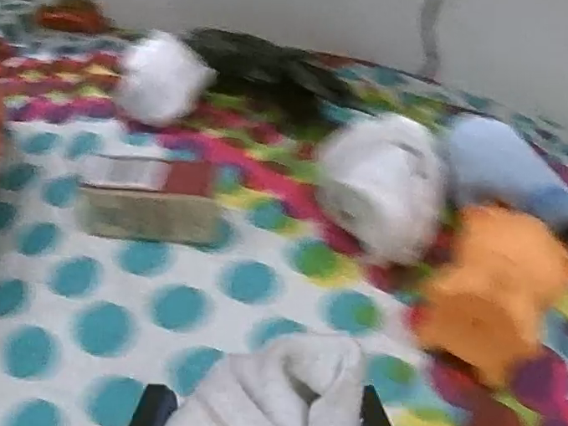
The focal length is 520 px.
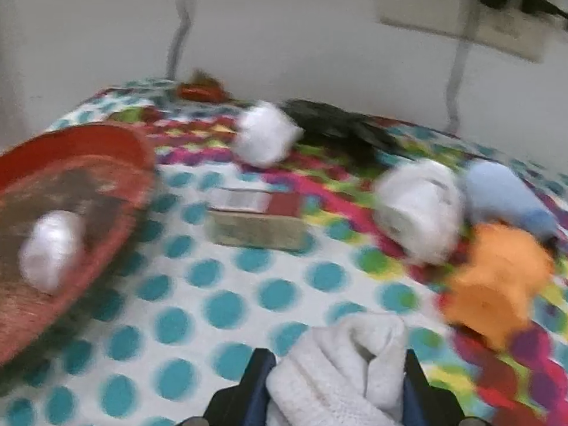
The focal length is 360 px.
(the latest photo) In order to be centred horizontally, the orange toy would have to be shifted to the left.
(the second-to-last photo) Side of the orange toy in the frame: right.
